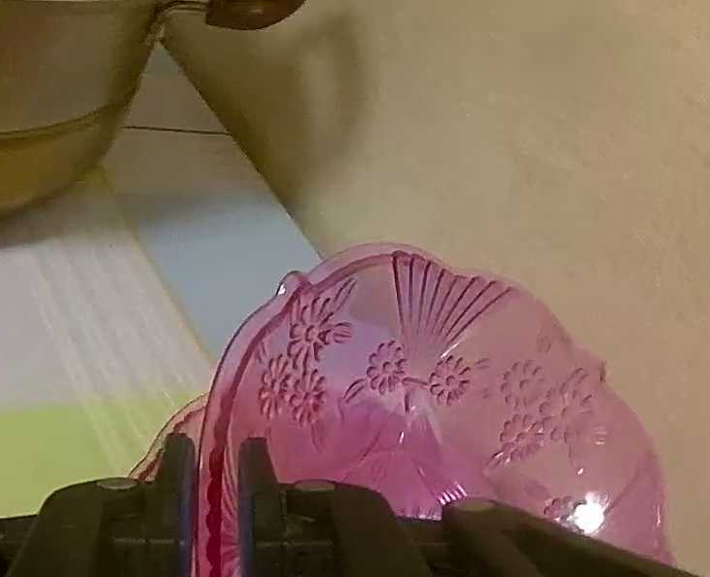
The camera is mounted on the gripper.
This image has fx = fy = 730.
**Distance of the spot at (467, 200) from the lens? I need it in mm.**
~410 mm.

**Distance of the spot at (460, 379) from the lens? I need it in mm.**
~243 mm.

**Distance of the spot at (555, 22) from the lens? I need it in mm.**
~355 mm.

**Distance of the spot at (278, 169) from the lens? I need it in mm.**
~523 mm.

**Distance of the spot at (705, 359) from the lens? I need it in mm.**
~314 mm.

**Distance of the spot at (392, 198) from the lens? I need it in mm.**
~450 mm.

